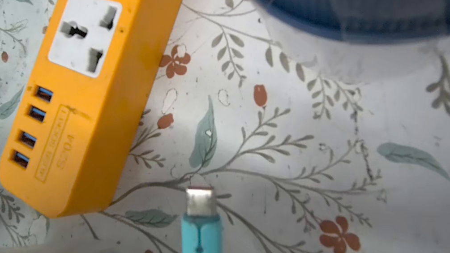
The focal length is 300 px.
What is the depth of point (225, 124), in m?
0.143
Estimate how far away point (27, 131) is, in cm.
14.6
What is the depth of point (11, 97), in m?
0.197
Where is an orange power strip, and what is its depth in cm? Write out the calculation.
Position in the image: (88, 86)
Endpoints: (50, 21), (160, 59)
Size in the image = sqrt((160 - 50)^2 + (59 - 21)^2) = 116 px
Real size ≈ 5.7 cm
Depth = focal length * real size / size in the image = 300 * 5.7 / 116 = 14.7 cm
